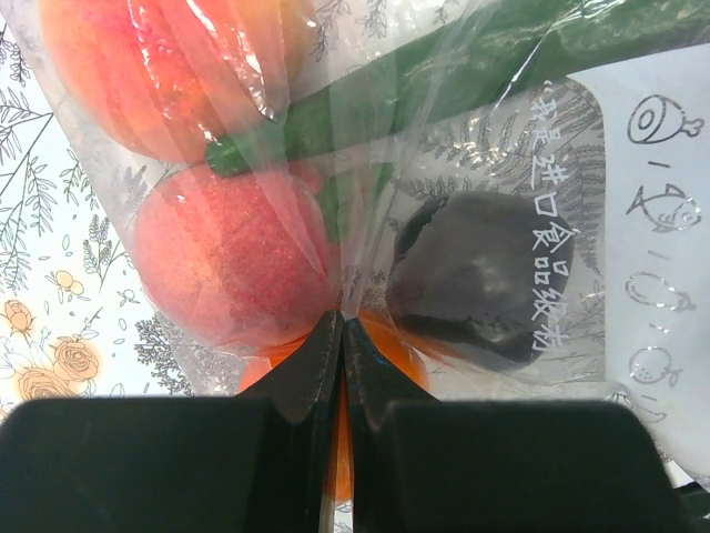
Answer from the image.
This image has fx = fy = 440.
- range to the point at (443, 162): 17 cm
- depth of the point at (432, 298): 14 cm
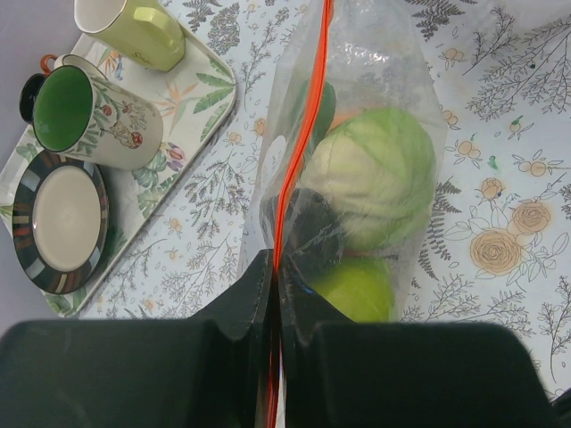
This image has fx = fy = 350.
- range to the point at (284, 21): 41 cm
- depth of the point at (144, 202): 48 cm
